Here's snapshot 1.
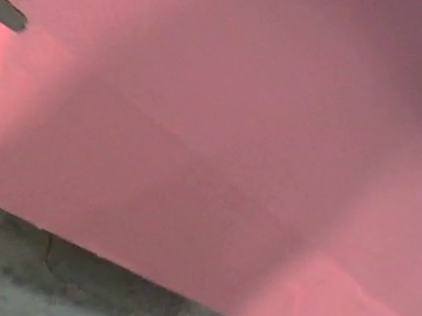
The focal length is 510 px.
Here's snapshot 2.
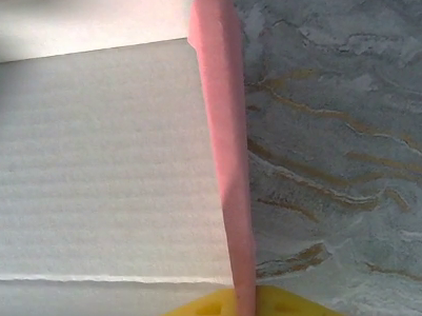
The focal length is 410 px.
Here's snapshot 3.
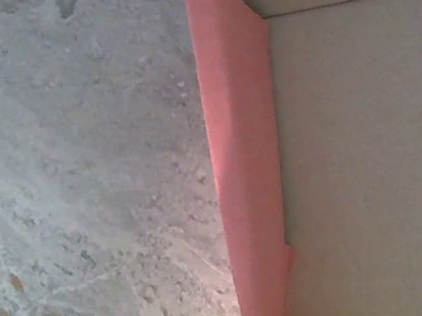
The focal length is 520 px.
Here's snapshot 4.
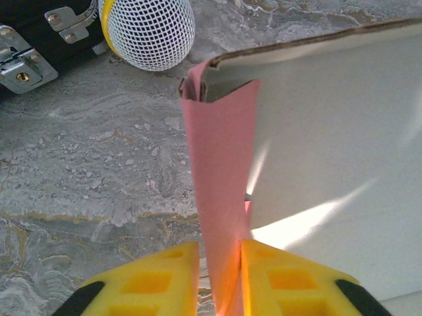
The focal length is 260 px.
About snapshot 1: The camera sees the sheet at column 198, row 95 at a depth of 108 mm.
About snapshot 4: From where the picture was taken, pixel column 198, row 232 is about 142 mm away.
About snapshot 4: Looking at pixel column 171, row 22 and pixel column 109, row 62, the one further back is pixel column 109, row 62.
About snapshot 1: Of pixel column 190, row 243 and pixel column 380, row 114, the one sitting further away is pixel column 380, row 114.
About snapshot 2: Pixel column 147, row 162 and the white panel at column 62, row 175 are 30 mm apart.
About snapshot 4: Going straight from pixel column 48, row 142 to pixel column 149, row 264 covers 125 mm.
